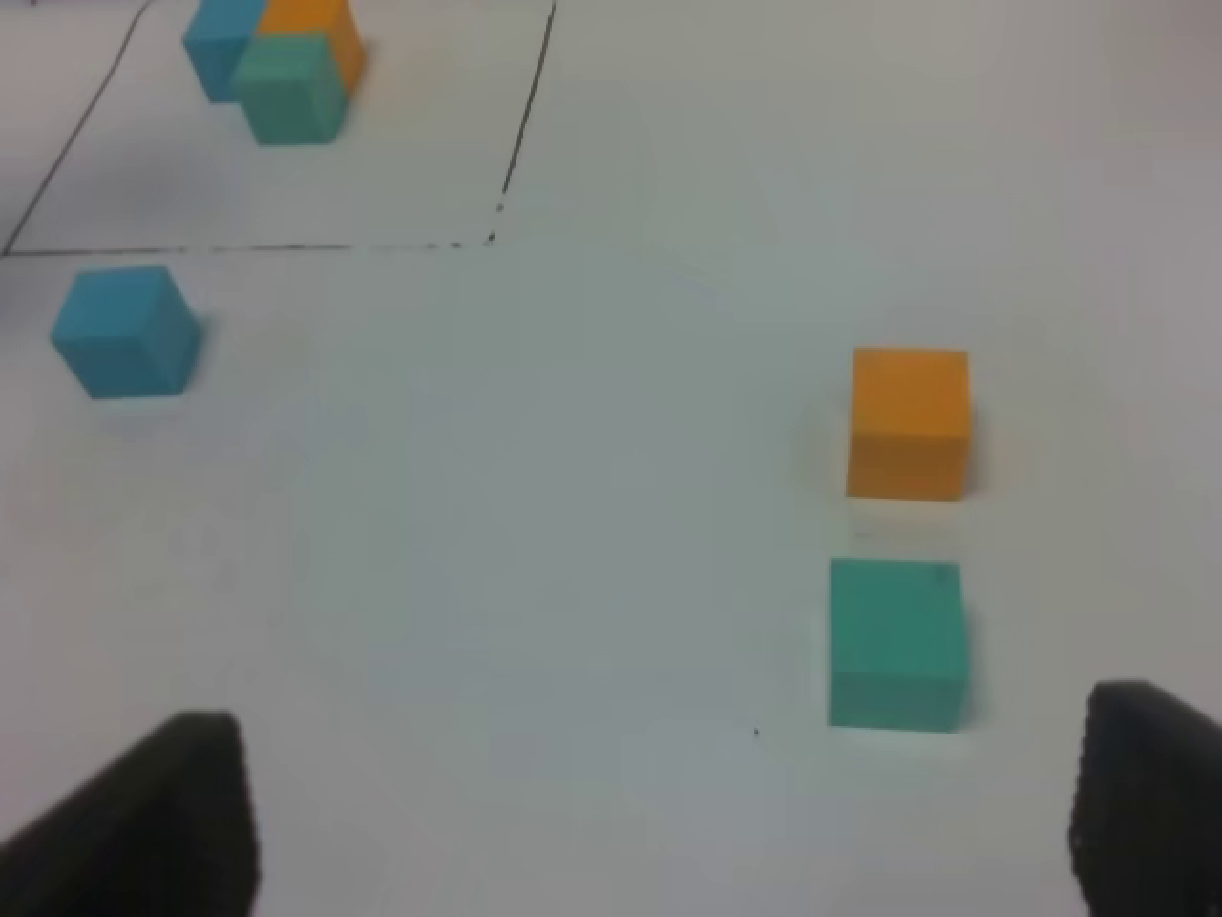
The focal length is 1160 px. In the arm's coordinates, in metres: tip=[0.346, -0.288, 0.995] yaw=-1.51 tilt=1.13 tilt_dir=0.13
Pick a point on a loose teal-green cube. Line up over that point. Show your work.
Loose teal-green cube: pixel (896, 642)
Spot straight below the gripper: below the picture
Error right in the picture ≈ 0.064 m
Error up in the picture ≈ 0.138 m
Picture right, in the arm's axes = (cos(yaw), sin(yaw)) = (cos(-1.51), sin(-1.51)) = (0.061, -0.998)
Picture up, in the arm's axes = (-sin(yaw), cos(yaw)) = (0.998, 0.061)
Move = error right × picture right + error up × picture up = 0.064 × (0.061, -0.998) + 0.138 × (0.998, 0.061) = (0.142, -0.055) m
Target = tip + move = (0.346, -0.288) + (0.142, -0.055) = (0.488, -0.343) m
Distance to move = √(0.142² + (-0.055)²) = 0.152 m
Lined up already (within 0.02 m)? 0.152 ≥ 0.02, so no
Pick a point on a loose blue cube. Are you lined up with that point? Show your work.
Loose blue cube: pixel (126, 329)
Spot straight below the gripper: below the picture
Error right in the picture ≈ -0.218 m
Error up in the picture ≈ 0.303 m
Picture right, in the arm's axes = (cos(yaw), sin(yaw)) = (cos(-1.51), sin(-1.51)) = (0.061, -0.998)
Picture up, in the arm's axes = (-sin(yaw), cos(yaw)) = (0.998, 0.061)
Move = error right × picture right + error up × picture up = -0.218 × (0.061, -0.998) + 0.303 × (0.998, 0.061) = (0.289, 0.236) m
Target = tip + move = (0.346, -0.288) + (0.289, 0.236) = (0.635, -0.052) m
Distance to move = √(0.289² + 0.236²) = 0.373 m
Lined up (within 0.02 m)? 0.373 ≥ 0.02, so no
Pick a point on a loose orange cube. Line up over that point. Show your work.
Loose orange cube: pixel (909, 419)
Spot straight below the gripper: below the picture
Error right in the picture ≈ 0.084 m
Error up in the picture ≈ 0.224 m
Picture right, in the arm's axes = (cos(yaw), sin(yaw)) = (cos(-1.51), sin(-1.51)) = (0.061, -0.998)
Picture up, in the arm's axes = (-sin(yaw), cos(yaw)) = (0.998, 0.061)
Move = error right × picture right + error up × picture up = 0.084 × (0.061, -0.998) + 0.224 × (0.998, 0.061) = (0.229, -0.070) m
Target = tip + move = (0.346, -0.288) + (0.229, -0.070) = (0.575, -0.358) m
Distance to move = √(0.229² + (-0.070)²) = 0.239 m
Lined up already (within 0.02 m)? 0.239 ≥ 0.02, so no
